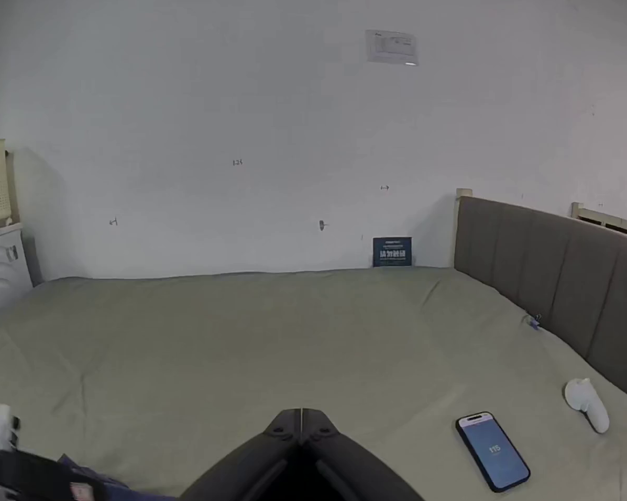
Are the camera and point (470,147) separated by more than 300 cm? Yes or no? No
i need the depth for point (257,196)
[cm] Tell me briefly. Around 122.9 cm.
Distance of point (296,173) from camera < 200 cm? Yes or no? Yes
What is the distance between the camera and point (308,292) in cm? Tell me briefly. Approximately 99.6 cm.
